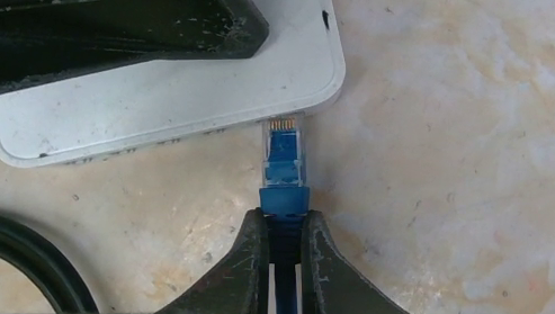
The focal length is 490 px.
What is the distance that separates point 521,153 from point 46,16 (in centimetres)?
13.5

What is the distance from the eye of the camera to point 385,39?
0.153 m

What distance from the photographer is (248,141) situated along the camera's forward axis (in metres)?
0.157

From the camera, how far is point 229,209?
0.515 feet

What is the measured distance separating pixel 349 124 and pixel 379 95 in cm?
1.3

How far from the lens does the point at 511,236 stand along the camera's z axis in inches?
5.82

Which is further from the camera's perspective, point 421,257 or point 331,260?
point 421,257

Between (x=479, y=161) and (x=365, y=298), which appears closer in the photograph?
(x=365, y=298)

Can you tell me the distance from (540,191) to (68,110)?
147 mm

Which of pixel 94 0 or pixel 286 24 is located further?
pixel 286 24

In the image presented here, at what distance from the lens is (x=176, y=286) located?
15.8cm

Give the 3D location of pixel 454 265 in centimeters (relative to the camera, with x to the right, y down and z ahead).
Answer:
(5.5, 3.4, 15.0)

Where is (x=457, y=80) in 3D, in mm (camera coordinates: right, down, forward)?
(57, -24, 151)

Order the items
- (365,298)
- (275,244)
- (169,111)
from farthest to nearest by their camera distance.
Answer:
(169,111) > (275,244) > (365,298)

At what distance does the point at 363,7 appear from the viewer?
154 millimetres

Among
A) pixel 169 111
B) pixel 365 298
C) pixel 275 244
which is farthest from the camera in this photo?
pixel 169 111

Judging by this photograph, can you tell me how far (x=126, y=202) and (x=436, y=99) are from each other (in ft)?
0.343

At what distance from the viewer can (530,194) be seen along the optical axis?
0.484ft

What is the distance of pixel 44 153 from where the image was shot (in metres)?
0.148

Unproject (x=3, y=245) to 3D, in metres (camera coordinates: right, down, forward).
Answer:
(-0.087, 0.028, 0.160)

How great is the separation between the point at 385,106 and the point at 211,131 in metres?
0.055

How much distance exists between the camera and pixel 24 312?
163mm

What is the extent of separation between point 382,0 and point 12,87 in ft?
0.352
